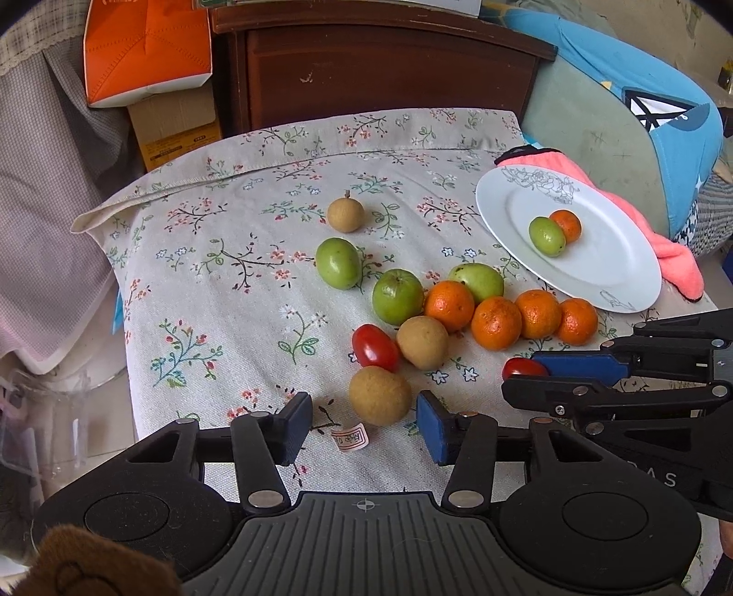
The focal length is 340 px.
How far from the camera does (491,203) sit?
10.90 inches

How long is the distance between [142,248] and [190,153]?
0.122 metres

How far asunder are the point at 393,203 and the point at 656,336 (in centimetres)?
22.1

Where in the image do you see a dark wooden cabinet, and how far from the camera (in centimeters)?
(389, 68), 32.7 centimeters

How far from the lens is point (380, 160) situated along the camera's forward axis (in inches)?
13.20

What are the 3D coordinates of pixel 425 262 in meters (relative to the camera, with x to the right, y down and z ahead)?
(0.041, -0.039, 0.238)

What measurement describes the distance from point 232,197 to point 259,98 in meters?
0.132

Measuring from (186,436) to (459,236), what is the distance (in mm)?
238

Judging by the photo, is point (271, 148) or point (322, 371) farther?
point (271, 148)

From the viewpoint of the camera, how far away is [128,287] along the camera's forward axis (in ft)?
0.699

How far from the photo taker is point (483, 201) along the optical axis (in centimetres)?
27.4

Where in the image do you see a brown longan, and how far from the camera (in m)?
[379,395], 0.151 m

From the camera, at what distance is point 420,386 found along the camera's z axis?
0.586 feet

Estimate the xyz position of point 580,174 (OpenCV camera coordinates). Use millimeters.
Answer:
(258, -173, 330)

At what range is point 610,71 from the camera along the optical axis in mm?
292

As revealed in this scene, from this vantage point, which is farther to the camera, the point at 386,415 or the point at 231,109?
the point at 231,109

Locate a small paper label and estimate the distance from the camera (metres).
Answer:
(351, 438), 0.156 metres

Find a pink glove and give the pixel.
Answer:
(673, 256)

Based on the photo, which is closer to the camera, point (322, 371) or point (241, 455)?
point (241, 455)

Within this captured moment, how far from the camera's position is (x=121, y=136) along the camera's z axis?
0.328m

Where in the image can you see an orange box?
[147,46]

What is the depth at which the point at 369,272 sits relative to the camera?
227 millimetres
